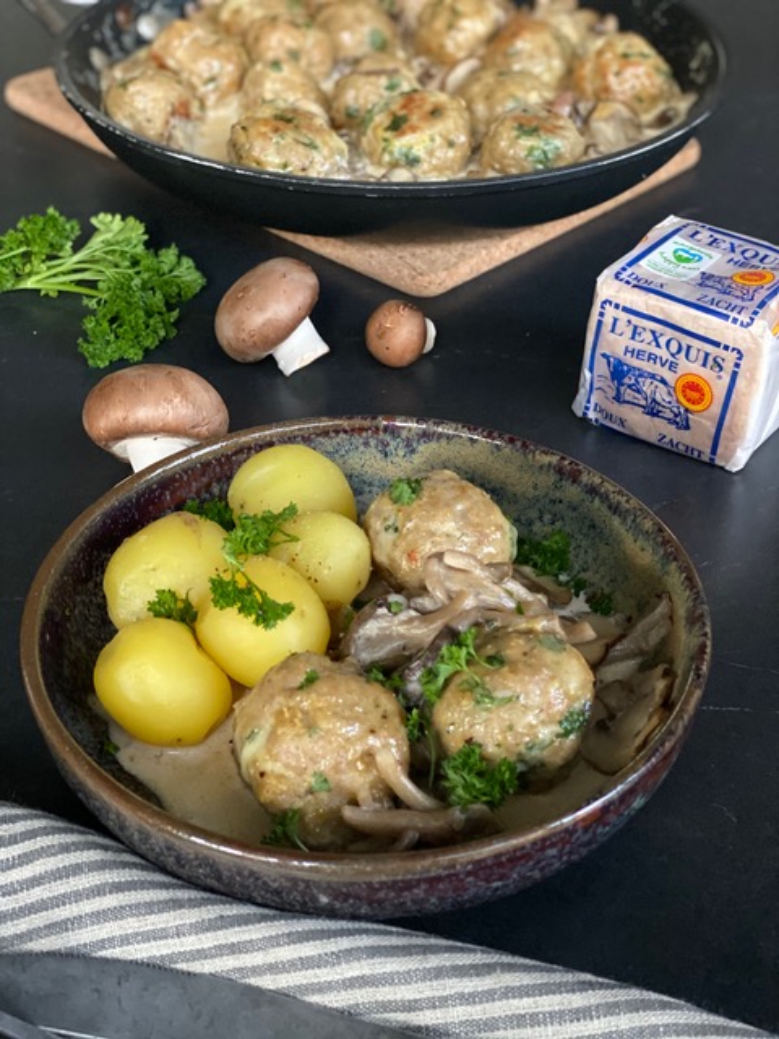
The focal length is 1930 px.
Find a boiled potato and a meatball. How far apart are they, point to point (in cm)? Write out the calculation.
Boiled potato: at (161, 684), depth ≈ 57.6 cm
Meatball: at (318, 744), depth ≈ 54.7 cm
Offset in the image plane ≈ 5.0 cm
Depth offset = 57.6 - 54.7 = 2.9 cm
Distance = √(offset in the image plane² + depth offset²) = √(5.0² + 2.9²) = 5.8 cm
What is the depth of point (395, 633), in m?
0.592
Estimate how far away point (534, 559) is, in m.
0.647
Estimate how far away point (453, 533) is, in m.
0.613
